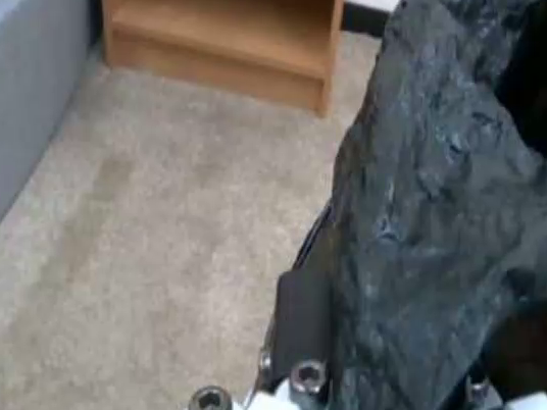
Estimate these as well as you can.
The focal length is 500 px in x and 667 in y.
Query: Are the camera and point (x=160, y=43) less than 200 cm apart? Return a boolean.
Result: true
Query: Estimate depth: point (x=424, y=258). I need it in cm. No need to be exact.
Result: 10 cm
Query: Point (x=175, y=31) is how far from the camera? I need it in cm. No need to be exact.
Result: 90 cm
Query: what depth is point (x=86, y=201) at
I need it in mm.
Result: 695 mm
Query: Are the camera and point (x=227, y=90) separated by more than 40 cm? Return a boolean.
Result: true
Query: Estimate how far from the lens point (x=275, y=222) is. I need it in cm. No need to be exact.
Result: 71 cm
